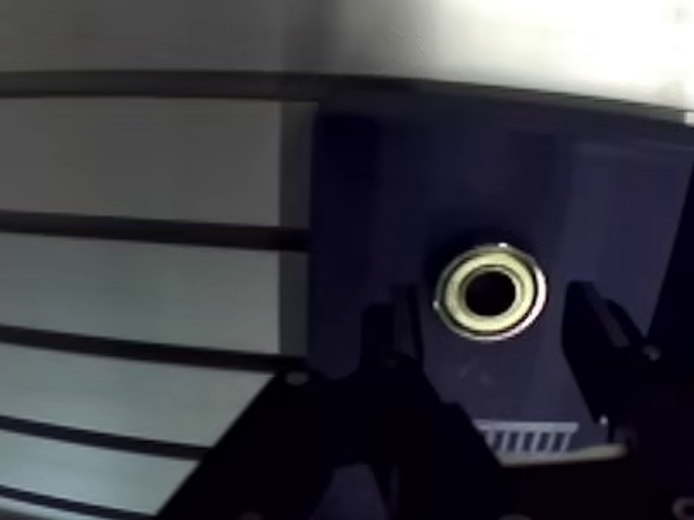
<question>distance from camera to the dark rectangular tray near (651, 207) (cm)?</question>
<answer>around 19.3 centimetres</answer>
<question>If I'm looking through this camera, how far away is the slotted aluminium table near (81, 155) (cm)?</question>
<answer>around 20.3 centimetres</answer>
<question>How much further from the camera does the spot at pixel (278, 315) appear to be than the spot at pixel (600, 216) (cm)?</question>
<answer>around 3.1 centimetres</answer>
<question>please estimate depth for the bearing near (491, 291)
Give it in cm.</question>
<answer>around 20.1 centimetres</answer>
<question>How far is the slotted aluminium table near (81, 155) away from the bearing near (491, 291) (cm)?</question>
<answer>around 13.9 centimetres</answer>
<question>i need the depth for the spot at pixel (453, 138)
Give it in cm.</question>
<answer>around 18.8 centimetres</answer>
